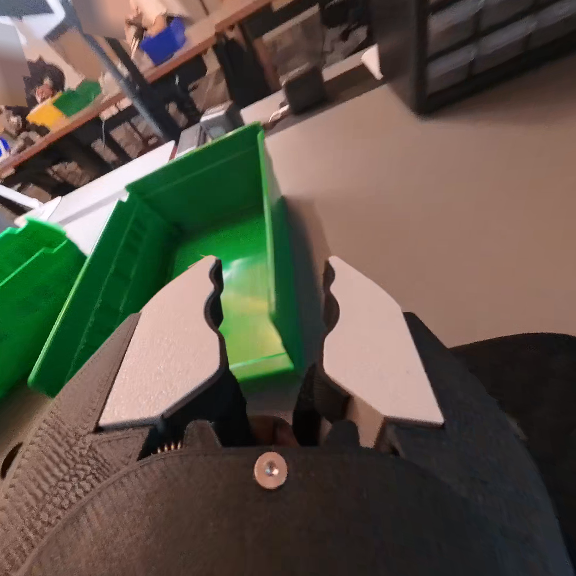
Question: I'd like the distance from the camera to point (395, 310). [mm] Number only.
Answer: 95

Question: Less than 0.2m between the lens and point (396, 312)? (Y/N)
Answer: Y

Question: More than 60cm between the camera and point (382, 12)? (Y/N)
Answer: N

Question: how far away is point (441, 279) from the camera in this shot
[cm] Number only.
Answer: 24.9

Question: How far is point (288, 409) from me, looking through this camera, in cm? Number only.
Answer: 23.1

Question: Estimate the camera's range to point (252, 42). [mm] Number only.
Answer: 1616

